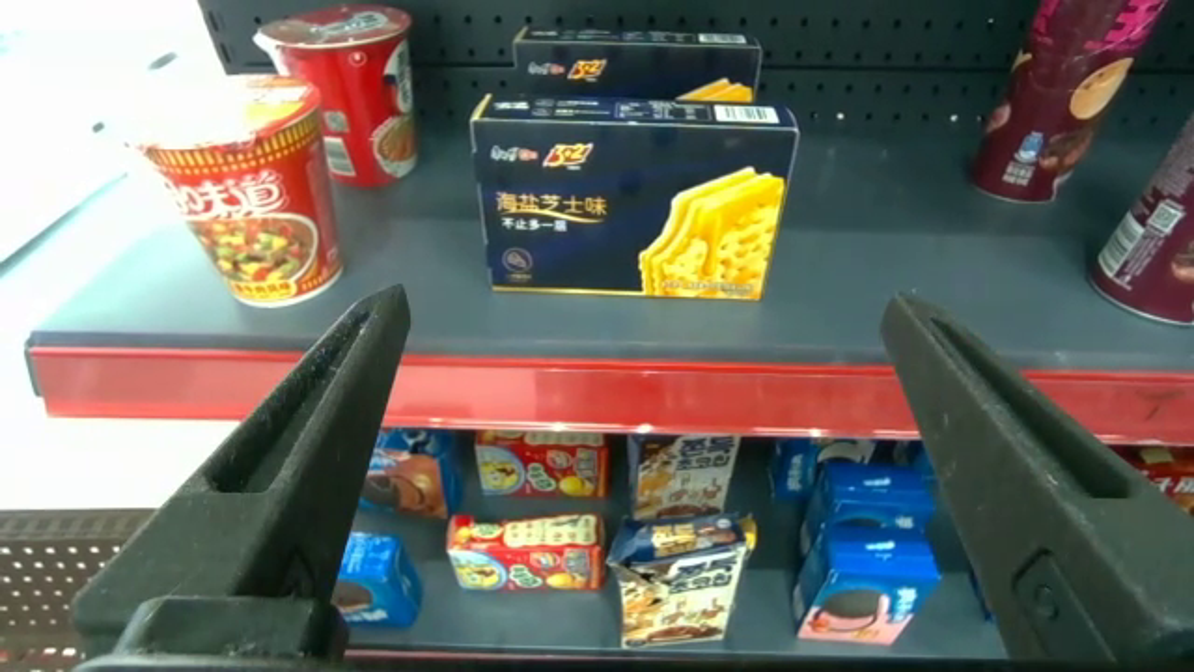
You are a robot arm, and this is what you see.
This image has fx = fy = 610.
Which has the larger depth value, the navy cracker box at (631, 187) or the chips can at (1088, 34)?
the chips can

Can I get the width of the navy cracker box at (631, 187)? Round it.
roughly 10 centimetres

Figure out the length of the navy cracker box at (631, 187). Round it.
roughly 15 centimetres

